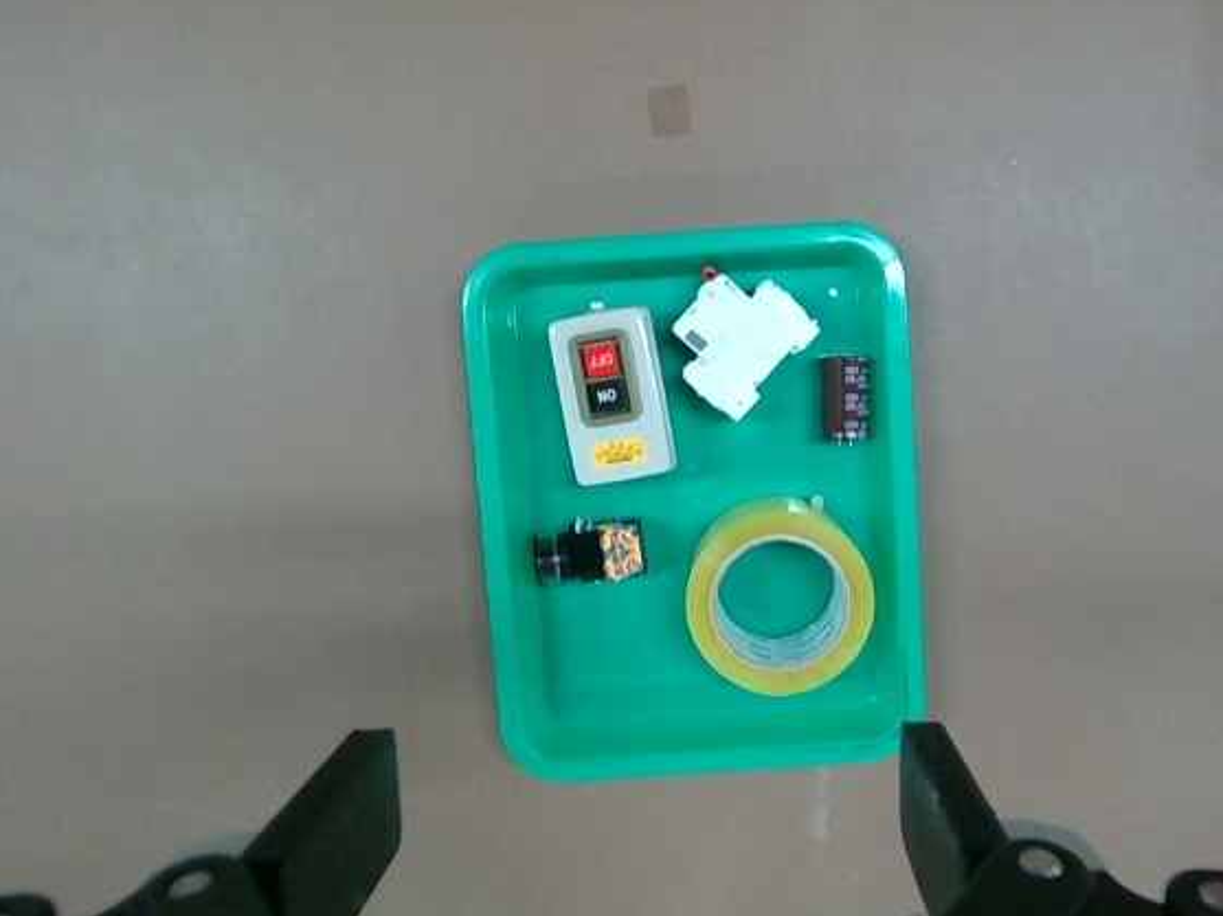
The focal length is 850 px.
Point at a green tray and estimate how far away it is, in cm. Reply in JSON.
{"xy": [604, 686], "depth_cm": 55.2}
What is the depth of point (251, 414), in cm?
53.5
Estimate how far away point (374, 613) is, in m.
0.547
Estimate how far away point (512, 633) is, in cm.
51.9
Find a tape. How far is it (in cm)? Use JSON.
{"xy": [800, 662], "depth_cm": 50.7}
